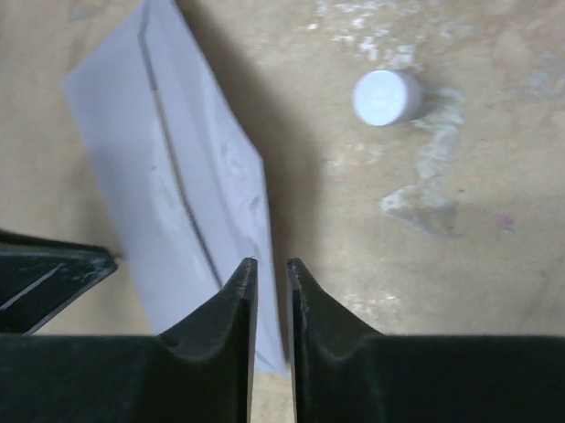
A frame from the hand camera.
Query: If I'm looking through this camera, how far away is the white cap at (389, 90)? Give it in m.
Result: Approximately 0.139 m.
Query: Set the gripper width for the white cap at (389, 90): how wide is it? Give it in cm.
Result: About 2.5 cm.
